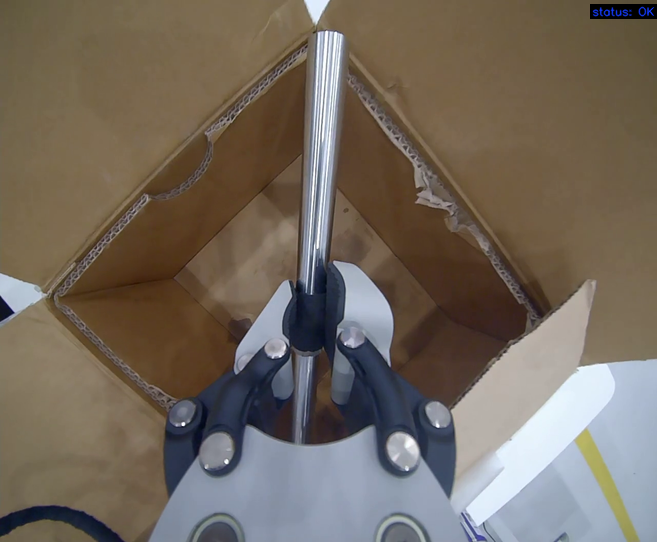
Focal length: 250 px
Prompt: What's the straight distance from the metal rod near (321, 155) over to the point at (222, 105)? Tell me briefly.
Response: Approximately 8.8 centimeters.

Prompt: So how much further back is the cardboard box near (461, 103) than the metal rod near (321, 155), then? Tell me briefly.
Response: by 2.9 centimeters

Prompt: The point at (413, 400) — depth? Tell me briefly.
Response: The depth is 7.5 centimeters.

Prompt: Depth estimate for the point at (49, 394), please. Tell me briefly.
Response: Around 12.4 centimeters.

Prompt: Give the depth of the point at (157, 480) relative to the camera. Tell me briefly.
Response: Looks like 13.5 centimeters.

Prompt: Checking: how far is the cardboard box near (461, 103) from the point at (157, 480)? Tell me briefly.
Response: Estimated: 27.3 centimeters.

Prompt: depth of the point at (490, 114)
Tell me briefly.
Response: Close to 12.6 centimeters.

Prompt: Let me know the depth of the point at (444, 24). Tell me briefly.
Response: Close to 11.2 centimeters.

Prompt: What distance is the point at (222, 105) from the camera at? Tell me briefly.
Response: Its depth is about 14.3 centimeters.

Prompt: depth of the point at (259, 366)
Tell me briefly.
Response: Roughly 7.9 centimeters.

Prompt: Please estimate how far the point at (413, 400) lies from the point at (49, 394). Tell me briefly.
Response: That's roughly 18.2 centimeters.

